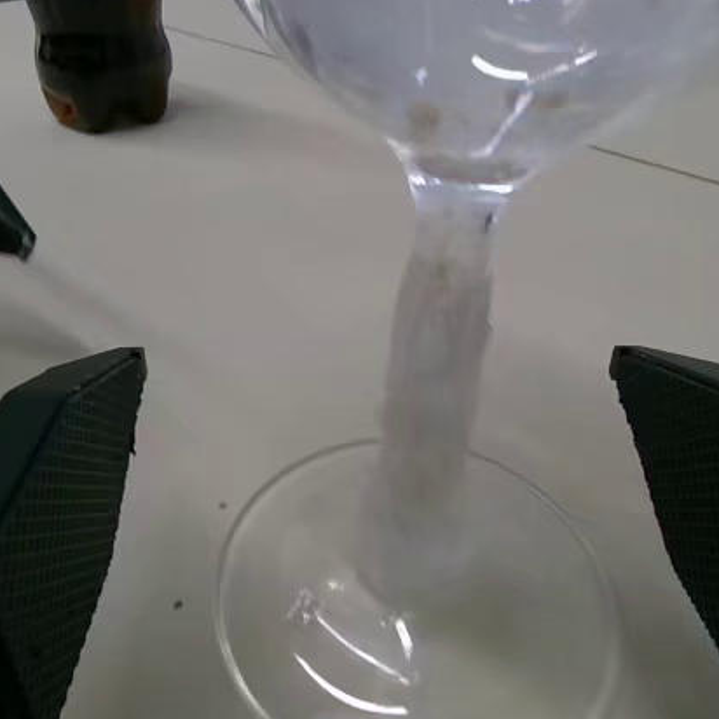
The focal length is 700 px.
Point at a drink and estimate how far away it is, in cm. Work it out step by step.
Position in the image: (102, 21)
Edge pixels: (36, 31), (160, 13)
Size in pixels = sqrt((160 - 36)^2 + (31 - 13)^2) = 125 px
Real size: about 5.6 cm
Distance from the camera = focal length * real size / size in pixels = 700 * 5.6 / 125 = 31.4 cm
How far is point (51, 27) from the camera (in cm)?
30.5
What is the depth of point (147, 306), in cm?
20.2
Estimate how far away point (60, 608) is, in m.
0.069
